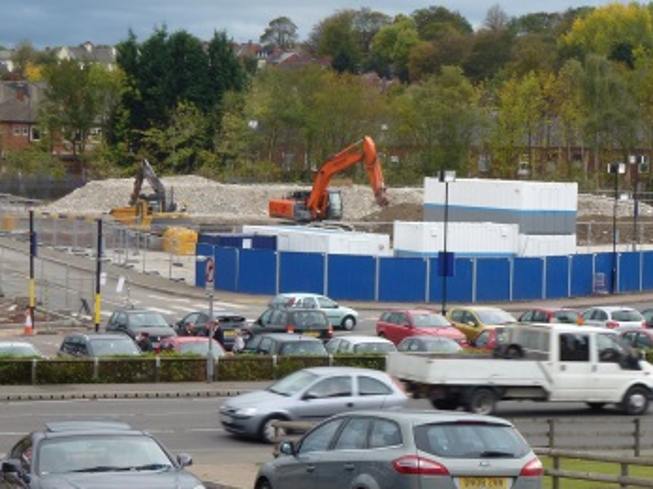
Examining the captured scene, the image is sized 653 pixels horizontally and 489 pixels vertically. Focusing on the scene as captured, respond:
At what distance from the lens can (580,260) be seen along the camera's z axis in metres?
76.4

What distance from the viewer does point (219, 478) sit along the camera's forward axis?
26295mm

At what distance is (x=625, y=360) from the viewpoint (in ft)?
119

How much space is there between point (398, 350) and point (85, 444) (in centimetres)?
2690

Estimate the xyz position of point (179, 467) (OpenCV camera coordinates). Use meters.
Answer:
(-1.56, 2.36, 18.05)

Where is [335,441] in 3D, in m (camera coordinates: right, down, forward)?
(0.10, 2.17, 18.73)

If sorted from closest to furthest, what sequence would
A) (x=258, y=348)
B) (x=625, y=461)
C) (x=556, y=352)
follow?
(x=625, y=461)
(x=556, y=352)
(x=258, y=348)

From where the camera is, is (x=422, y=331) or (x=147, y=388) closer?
(x=147, y=388)

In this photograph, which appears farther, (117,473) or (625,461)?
(625,461)

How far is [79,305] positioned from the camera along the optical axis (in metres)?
64.5

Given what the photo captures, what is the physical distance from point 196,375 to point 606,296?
37.5 m

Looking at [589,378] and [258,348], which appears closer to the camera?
[589,378]

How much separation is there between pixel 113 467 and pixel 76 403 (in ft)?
68.5

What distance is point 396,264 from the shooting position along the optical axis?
238 feet

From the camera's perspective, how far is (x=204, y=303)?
230ft

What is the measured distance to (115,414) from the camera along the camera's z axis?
3622 cm

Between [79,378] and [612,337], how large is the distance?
1296 centimetres

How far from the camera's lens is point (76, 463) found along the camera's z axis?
58.3 ft

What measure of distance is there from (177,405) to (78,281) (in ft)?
108

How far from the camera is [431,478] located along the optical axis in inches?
671

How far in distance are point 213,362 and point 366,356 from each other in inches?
150

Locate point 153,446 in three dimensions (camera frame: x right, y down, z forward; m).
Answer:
(-1.86, 2.17, 18.28)

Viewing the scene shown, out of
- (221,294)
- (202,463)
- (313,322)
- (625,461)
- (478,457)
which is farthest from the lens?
(221,294)
